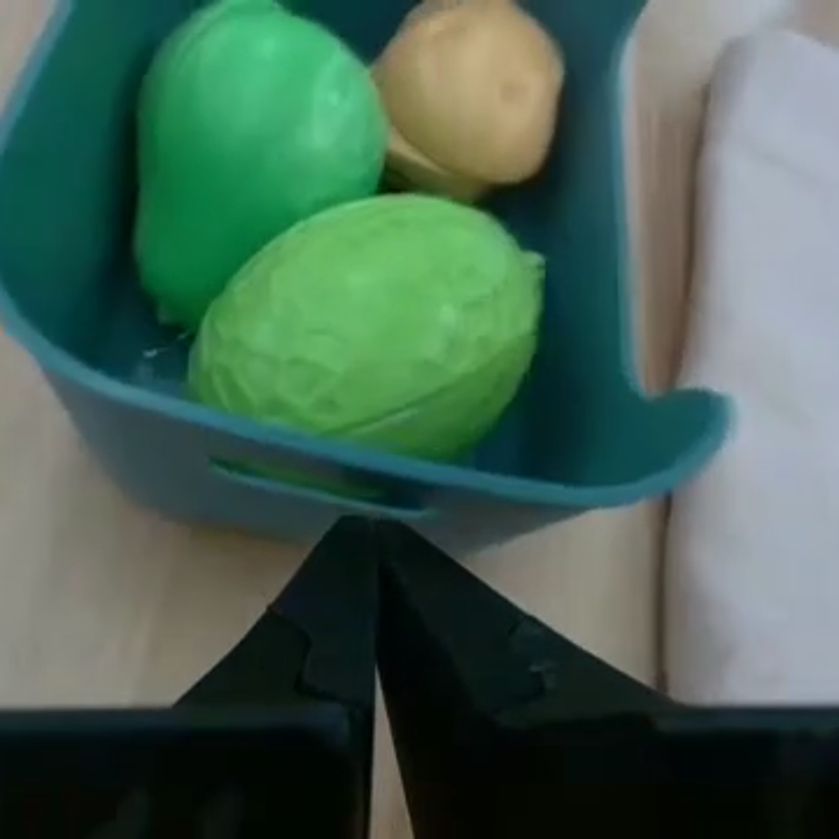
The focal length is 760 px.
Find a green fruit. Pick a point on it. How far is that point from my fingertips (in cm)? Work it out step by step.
Where the fingertips would meet: pixel (379, 558), depth ≈ 11.0 cm
Green fruit: pixel (259, 106), depth ≈ 12.9 cm
Ahead = object depth - fingertip depth = 12.9 - 11.0 = 1.9 cm
Right of the fingertips ≈ -1.9 cm
Down from the fingertips ≈ -7.4 cm
Total distance = sqrt(ahead^2 + right^2 + down^2) = sqrt(1.9^2 + (-1.9)^2 + (-7.4)^2) = 7.9 cm
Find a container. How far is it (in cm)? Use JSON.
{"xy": [590, 446], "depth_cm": 12.8}
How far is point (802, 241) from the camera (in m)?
0.195
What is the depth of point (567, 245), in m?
0.153
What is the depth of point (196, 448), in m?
0.101
